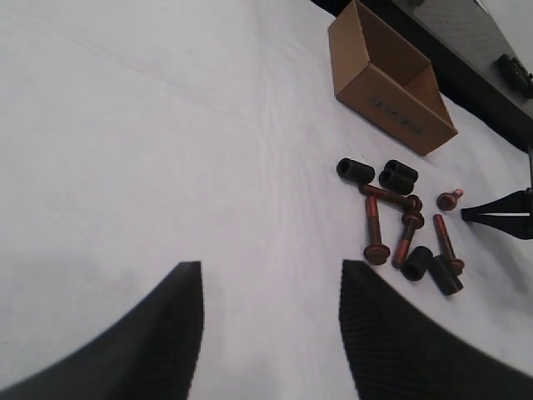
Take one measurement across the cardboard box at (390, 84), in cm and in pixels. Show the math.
True span: about 19.9 cm
Edge pixels: (329, 33), (452, 137)
Apparent span = sqrt((452 - 329)^2 + (137 - 33)^2) = 161 px
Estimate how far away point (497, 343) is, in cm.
38.5
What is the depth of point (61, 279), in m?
0.187
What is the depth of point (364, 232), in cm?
35.2
